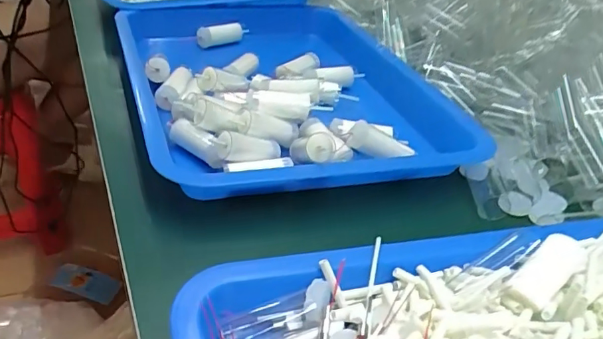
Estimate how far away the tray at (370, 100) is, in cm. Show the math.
Edges: (150, 162), (487, 131)
Actual size ≈ 31.5 cm
Size in the image = sqrt((487 - 150)^2 + (162 - 131)^2) = 338 px
Focal length ≈ 500 px
Depth = focal length * actual size / size in the image = 500 * 31.5 / 338 = 46.6 cm
